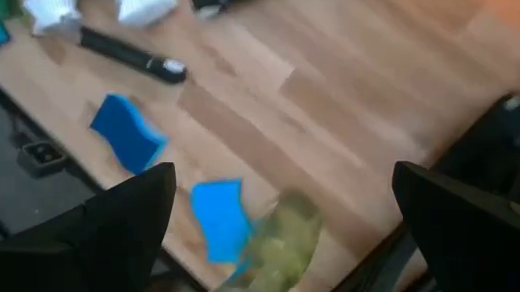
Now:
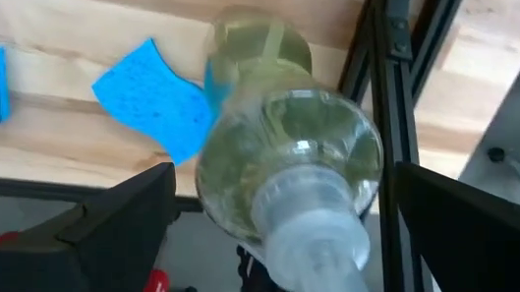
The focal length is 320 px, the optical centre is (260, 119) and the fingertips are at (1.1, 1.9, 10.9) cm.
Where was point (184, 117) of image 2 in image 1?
[230, 233]
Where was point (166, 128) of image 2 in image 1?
[215, 232]
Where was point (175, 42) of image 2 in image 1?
[252, 189]
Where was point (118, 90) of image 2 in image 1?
[204, 196]
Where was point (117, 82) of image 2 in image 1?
[207, 192]
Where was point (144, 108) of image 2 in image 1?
[211, 214]
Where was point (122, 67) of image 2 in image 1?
[214, 185]
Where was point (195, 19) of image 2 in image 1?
[270, 183]
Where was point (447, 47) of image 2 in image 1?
out of view
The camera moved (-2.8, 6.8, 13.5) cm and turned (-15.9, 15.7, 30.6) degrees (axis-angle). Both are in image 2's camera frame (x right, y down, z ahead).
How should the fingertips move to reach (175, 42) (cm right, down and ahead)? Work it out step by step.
Same point in image 1: (252, 189)
Lens distortion: small
Corrected for the turn = (252, 189) rotated by (15.9, -15.7, -30.6) degrees = (181, 121)
Disparity in y = 121 - 42 = 79 px
Pixels from centre = 121 - 119 = 2 px
Depth = (focal length × move down - pixels from centre × move ahead) / disparity = (320 × 6.8 - 2 × 13.5) / 79 = (2176 - 27) / 79 = 2149 / 79 = 27.2 cm
Right of the camera = (x - centre x) × depth / focal length = (175 - 260) × 27.2 / 320 = -7.2 cm
Down from the camera = (y - centre y) × depth / focal length = (42 - 119) × 27.2 / 320 = -6.5 cm
Offset = (right, down, depth) - fingertips = (-7.2, -6.5, 27.2) - (1.1, 1.9, 10.9) = (-8.3, -8.4, 16.3) cm
Between the fingers? no
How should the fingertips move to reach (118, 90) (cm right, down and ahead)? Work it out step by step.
Same point in image 1: (204, 196)
Lens distortion: small
Corrected for the turn = (204, 196) rotated by (15.9, -15.7, -30.6) degrees = (142, 153)
Disparity in y = 153 - 90 = 63 px
Pixels from centre = 153 - 119 = 34 px
Depth = (focal length × move down - pixels from centre × move ahead) / disparity = (320 × 6.8 - 34 × 13.5) / 63 = (2176 - 459) / 63 = 1717 / 63 = 27.3 cm
Right of the camera = (x - centre x) × depth / focal length = (118 - 260) × 27.3 / 320 = -12.1 cm
Down from the camera = (y - centre y) × depth / focal length = (90 - 119) × 27.3 / 320 = -2.5 cm
Offset = (right, down, depth) - fingertips = (-12.1, -2.5, 27.3) - (1.1, 1.9, 10.9) = (-13.2, -4.4, 16.4) cm
Between the fingers? no
